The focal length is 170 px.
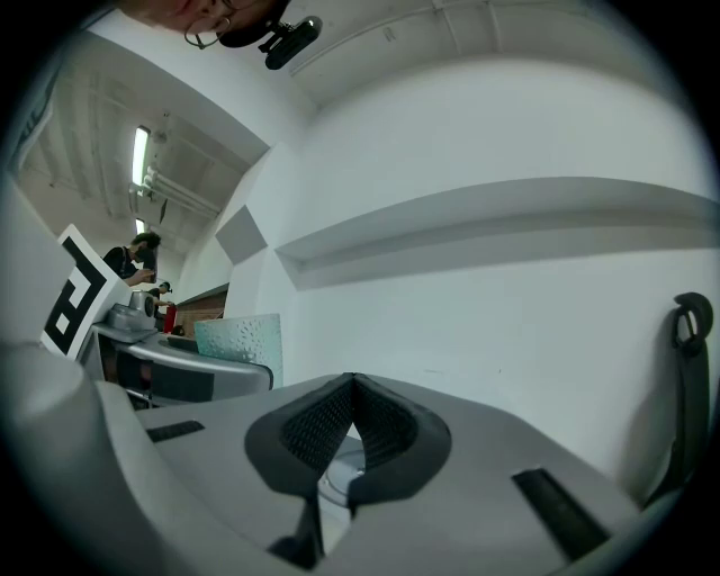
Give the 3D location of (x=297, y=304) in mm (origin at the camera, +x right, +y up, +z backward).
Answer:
(-275, -69, -731)

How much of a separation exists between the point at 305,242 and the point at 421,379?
1.971ft

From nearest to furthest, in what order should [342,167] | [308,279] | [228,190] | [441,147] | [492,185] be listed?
[492,185] < [441,147] < [342,167] < [308,279] < [228,190]

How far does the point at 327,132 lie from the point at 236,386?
1238mm

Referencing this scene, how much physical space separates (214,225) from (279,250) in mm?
2249

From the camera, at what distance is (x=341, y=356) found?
555 mm

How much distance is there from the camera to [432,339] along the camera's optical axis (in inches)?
16.83

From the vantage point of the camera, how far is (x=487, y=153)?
0.31 metres

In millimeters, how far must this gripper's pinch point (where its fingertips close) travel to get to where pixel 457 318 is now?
402

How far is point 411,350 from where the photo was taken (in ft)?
1.47

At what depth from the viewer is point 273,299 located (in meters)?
0.65

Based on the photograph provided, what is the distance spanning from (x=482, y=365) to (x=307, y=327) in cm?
60.4

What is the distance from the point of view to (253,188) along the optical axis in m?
0.60

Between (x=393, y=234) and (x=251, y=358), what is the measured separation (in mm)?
544

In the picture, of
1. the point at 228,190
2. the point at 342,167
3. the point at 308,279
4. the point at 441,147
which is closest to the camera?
the point at 441,147

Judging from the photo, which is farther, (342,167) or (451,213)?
(342,167)

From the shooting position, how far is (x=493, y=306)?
368 mm

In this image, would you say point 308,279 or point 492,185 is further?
point 308,279

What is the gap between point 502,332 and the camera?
0.34m

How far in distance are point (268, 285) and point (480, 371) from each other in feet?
2.50

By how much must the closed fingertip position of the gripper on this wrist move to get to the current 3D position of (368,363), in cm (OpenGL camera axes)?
(3.5, -17.9, -39.3)

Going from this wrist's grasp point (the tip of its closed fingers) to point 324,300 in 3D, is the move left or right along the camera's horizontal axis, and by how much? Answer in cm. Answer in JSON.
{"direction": "left", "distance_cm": 12.9}

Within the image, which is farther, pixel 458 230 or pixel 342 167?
pixel 342 167

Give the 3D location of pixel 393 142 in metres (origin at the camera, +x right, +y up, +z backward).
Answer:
(0.120, 0.521, -0.489)

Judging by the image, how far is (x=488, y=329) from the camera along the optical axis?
0.36 m

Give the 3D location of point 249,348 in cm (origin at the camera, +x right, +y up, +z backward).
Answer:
(-8.0, -4.3, -10.7)

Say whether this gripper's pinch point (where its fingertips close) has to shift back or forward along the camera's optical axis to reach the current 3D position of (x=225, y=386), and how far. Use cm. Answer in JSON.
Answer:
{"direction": "back", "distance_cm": 2.7}
